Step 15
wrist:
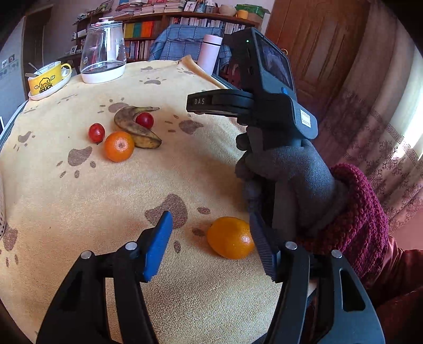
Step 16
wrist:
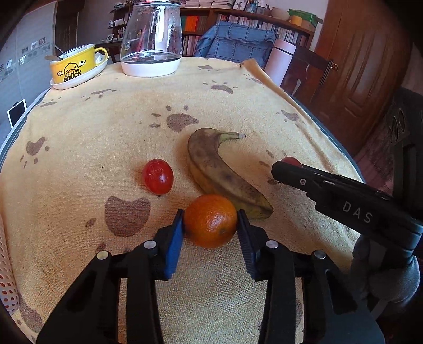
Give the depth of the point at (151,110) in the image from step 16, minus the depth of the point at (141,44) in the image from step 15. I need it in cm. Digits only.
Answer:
-95.2
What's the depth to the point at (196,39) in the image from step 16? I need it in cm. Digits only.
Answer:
112.2
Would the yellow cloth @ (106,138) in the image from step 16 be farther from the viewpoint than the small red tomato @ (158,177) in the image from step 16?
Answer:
Yes
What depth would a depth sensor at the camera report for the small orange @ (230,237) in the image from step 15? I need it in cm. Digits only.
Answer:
12.7
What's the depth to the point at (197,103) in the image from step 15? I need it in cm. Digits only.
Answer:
15.1
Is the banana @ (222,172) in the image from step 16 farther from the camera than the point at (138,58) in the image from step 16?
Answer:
No
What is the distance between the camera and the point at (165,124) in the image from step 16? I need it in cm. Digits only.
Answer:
19.7
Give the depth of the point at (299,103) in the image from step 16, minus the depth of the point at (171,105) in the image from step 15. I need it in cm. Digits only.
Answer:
9.4
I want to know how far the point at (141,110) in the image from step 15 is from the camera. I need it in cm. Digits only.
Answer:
25.5
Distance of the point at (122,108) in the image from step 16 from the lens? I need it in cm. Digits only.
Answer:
20.2
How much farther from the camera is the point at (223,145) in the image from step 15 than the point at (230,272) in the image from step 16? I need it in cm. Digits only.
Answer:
14.5
